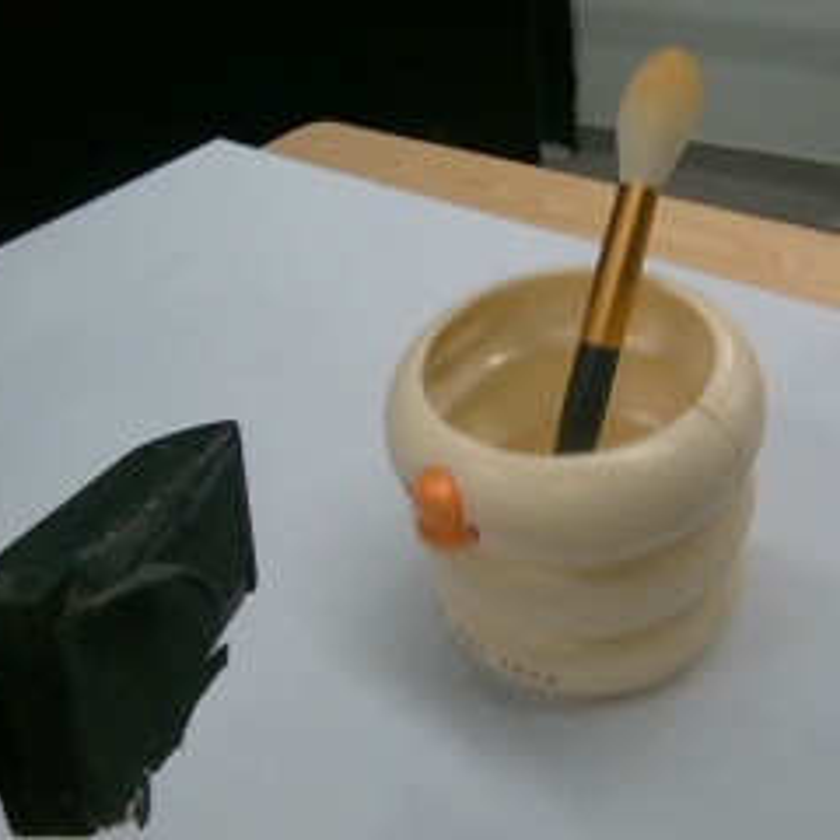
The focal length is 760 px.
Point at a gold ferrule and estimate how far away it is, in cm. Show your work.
Position in the image: (628, 236)
Opposite edges: (599, 346), (639, 186)
Apparent size = sqrt((639 - 599)^2 + (346 - 186)^2) = 165 px
Actual size: about 4.4 cm
Depth = focal length * actual size / apparent size = 760 * 4.4 / 165 = 20.3 cm
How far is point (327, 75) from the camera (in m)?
1.393
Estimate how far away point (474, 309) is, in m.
0.228
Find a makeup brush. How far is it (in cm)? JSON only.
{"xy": [652, 127], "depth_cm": 20.3}
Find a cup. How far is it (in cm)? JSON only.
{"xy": [586, 544], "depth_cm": 17.9}
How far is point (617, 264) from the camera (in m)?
0.209
